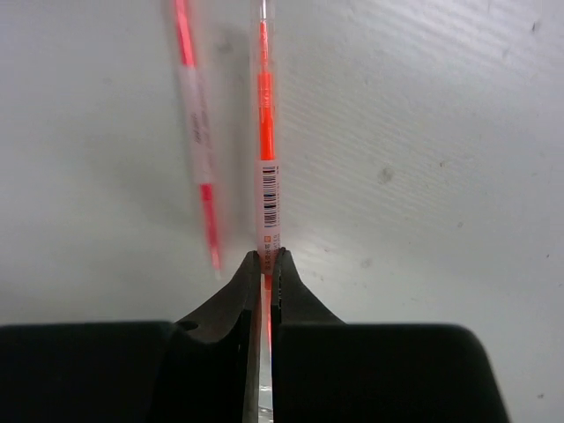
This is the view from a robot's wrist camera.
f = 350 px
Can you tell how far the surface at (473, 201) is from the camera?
167 millimetres
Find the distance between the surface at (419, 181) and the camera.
163 millimetres
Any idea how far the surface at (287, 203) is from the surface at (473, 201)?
90 millimetres
